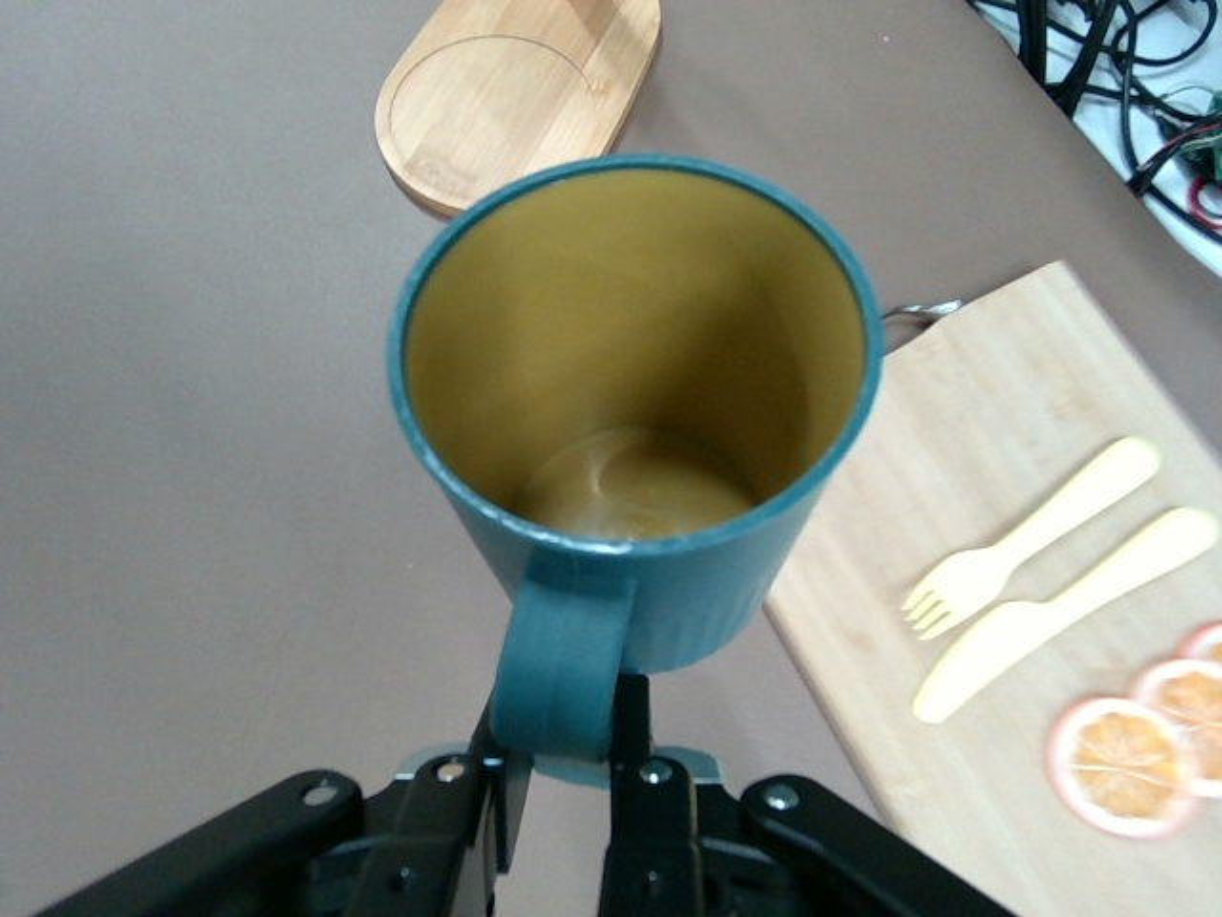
Input: If the photo is rotated 180 degrees, on which side of the handle at column 1127, row 463 does the cup at column 634, row 354 appear, right or left?
A. right B. left
Output: A.
Input: Which way do you tap the cup at column 634, row 354, right or left in this view, to close the gap between it and the handle at column 1127, row 463?
A. left B. right
Output: B.
Input: Suppose a sound pulse were emitted from the camera. Which would it hit sooner, the handle at column 1127, row 463 or the cup at column 634, row 354?
A. the handle B. the cup
Output: B.
